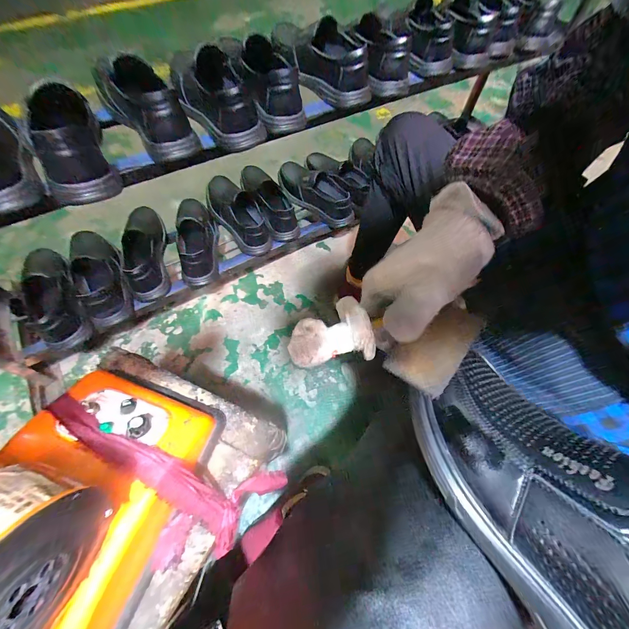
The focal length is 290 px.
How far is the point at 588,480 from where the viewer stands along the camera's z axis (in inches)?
6.92

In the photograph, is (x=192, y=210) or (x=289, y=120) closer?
(x=289, y=120)

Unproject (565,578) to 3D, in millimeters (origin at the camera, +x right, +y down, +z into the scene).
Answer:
(141, 148, 163)

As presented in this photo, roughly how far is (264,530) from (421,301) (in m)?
0.535

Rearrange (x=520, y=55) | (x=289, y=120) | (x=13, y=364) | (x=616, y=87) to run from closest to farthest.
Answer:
(x=616, y=87) → (x=289, y=120) → (x=13, y=364) → (x=520, y=55)

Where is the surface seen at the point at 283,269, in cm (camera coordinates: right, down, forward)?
(-9.7, -14.1, 91.2)

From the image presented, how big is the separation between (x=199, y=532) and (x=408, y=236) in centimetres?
63.2

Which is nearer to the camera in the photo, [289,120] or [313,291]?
[289,120]

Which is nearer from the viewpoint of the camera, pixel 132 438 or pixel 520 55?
pixel 132 438

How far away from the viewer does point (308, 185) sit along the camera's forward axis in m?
0.855

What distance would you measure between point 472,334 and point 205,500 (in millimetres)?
337

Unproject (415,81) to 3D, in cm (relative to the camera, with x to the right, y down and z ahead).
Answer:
(22.3, -51.6, 64.7)

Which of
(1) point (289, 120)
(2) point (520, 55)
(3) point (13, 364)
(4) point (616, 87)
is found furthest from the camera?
(2) point (520, 55)

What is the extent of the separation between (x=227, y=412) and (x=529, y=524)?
1.127ft

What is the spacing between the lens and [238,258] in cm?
79.7

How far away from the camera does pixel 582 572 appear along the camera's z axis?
15.6 cm

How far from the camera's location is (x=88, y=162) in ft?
1.275

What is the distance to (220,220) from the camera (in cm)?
83.8

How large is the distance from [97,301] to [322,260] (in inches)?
23.67

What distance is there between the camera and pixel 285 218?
0.797 metres

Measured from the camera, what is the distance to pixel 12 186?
0.399 metres

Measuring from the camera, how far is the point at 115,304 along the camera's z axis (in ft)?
2.141

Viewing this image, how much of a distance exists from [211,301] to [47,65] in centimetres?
57.6
